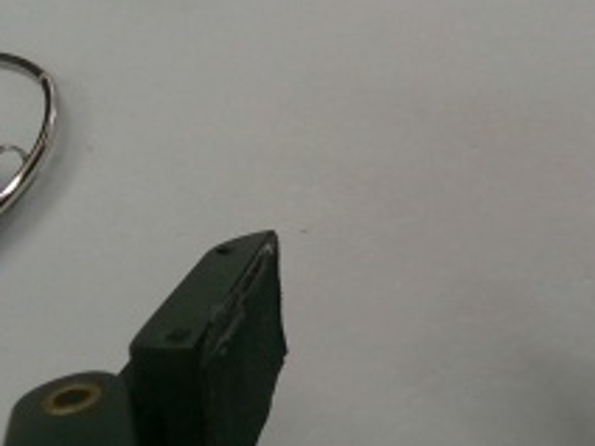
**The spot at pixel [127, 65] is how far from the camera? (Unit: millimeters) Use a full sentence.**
In this image, the depth of the spot at pixel [127, 65] is roughly 207 millimeters.

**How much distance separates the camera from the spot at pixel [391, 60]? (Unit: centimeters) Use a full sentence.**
The spot at pixel [391, 60] lies at roughly 18 centimeters from the camera.

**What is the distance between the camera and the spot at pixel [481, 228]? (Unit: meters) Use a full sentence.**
Along the camera's viewing axis, the spot at pixel [481, 228] is 0.14 meters out.

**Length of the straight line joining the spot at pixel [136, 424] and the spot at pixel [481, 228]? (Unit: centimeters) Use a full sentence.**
Measured point to point, the spot at pixel [136, 424] and the spot at pixel [481, 228] are 10 centimeters apart.

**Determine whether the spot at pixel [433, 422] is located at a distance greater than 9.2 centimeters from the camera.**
Yes

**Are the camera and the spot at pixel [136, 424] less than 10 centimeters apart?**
Yes

